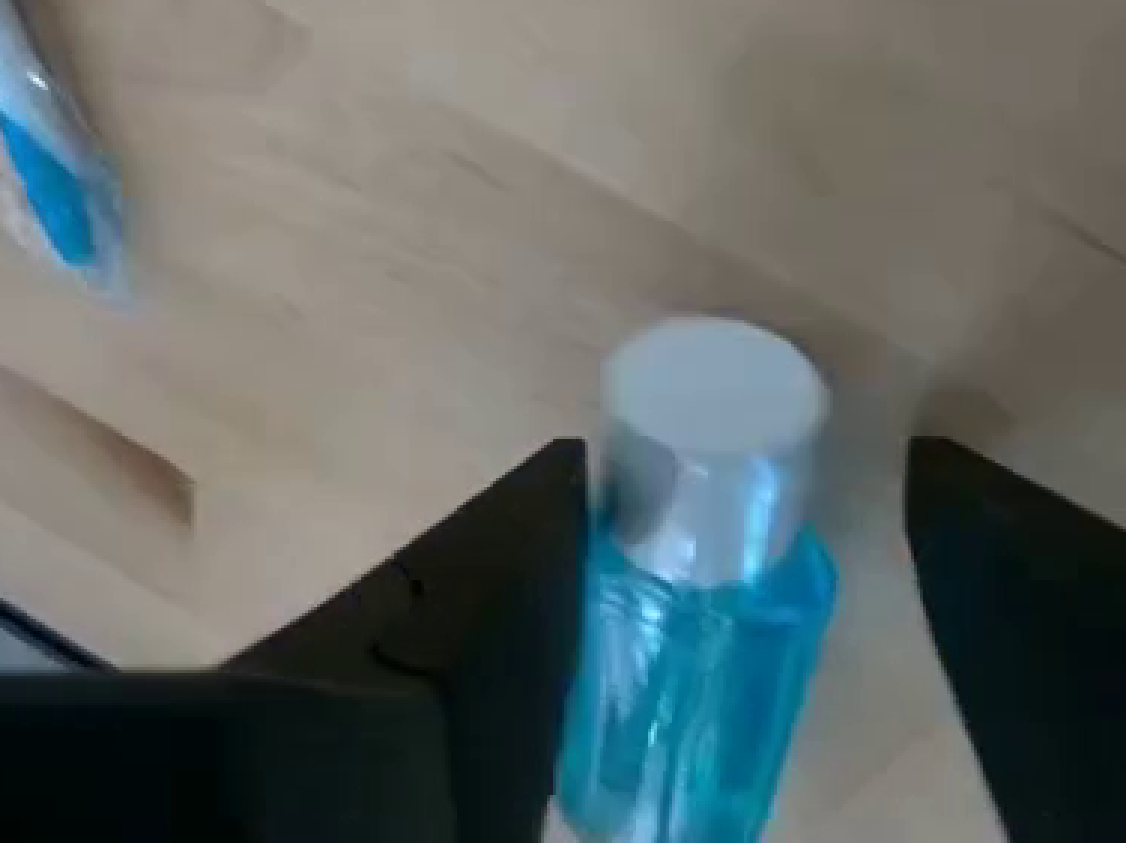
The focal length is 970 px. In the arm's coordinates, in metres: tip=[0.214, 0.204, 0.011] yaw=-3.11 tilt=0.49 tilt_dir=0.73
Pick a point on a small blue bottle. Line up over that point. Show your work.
Small blue bottle: pixel (694, 551)
Going straight down, the gripper lands at: (746, 474)
Error right in the image ≈ -0.002 m
Error up in the image ≈ -0.001 m
Image right, in the arm's axes = (cos(yaw), sin(yaw)) = (cos(-3.11), sin(-3.11)) = (-1.000, -0.032)
Image up, in the arm's axes = (-sin(yaw), cos(yaw)) = (0.032, -1.000)
Move = error right × image right + error up × image up = -0.002 × (-1.000, -0.032) + (-0.001) × (0.032, -1.000) = (0.002, 0.001) m
New position = tip + move = (0.214, 0.204) + (0.002, 0.001) = (0.216, 0.205) m
Distance to move = √(0.002² + 0.001²) = 0.002 m
Already lined up (within 0.02 m)? 0.002 < 0.02, so yes
